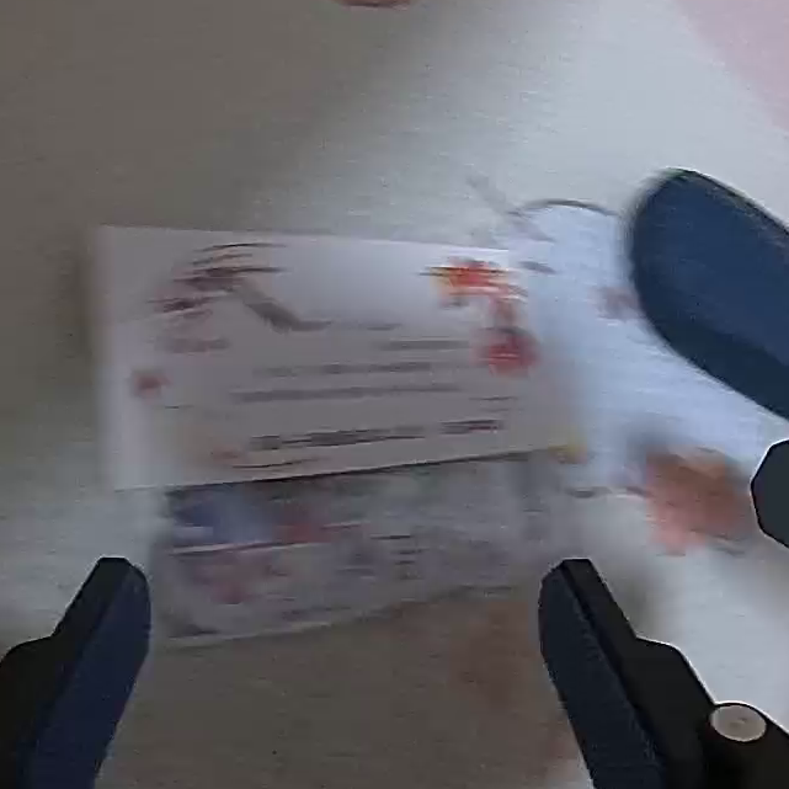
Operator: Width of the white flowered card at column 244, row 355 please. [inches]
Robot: Just about 2.2 in.
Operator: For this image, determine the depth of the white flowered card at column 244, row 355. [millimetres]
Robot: About 162 mm from the camera.
